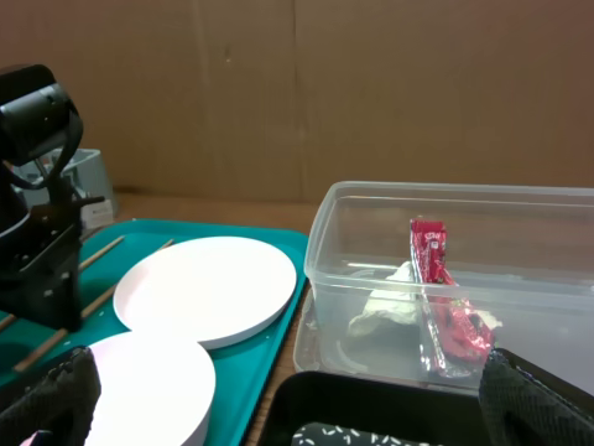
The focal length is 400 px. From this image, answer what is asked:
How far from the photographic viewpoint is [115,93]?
2.087 ft

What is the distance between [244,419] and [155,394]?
0.220ft

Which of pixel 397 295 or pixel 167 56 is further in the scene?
pixel 167 56

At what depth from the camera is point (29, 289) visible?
0.318m

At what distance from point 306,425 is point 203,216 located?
39.8cm

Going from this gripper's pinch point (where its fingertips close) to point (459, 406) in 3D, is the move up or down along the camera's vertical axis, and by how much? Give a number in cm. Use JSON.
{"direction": "down", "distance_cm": 8.0}

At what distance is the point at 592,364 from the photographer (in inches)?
10.35

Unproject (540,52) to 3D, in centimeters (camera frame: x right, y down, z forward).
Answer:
(29.0, -20.3, 48.0)

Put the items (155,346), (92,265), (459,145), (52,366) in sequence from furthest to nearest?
(459,145) → (92,265) → (155,346) → (52,366)

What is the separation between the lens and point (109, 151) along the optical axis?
0.691m

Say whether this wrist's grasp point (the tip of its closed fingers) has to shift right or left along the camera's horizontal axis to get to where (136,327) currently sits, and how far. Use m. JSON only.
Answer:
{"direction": "left", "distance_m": 0.142}

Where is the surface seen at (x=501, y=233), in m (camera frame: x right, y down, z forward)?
(0.210, 0.011, 0.416)

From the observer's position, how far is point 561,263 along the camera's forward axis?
417mm

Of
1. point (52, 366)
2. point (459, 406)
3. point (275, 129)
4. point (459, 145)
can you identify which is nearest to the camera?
point (52, 366)

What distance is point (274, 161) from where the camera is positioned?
2.051 feet

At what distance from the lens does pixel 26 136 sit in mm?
294

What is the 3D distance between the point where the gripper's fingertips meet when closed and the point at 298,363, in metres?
0.246

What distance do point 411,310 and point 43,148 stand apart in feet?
1.006

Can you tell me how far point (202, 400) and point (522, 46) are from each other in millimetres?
516

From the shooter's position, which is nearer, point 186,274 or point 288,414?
point 288,414

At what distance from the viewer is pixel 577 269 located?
0.415 metres

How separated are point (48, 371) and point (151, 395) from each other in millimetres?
235

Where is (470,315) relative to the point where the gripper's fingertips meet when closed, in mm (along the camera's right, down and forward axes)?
(116, 26, 169)

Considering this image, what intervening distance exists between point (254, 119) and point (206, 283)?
279 mm

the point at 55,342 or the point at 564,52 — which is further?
the point at 564,52

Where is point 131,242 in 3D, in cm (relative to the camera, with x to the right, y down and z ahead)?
(-22.5, 2.6, 53.9)

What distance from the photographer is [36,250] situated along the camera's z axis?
32.0 centimetres
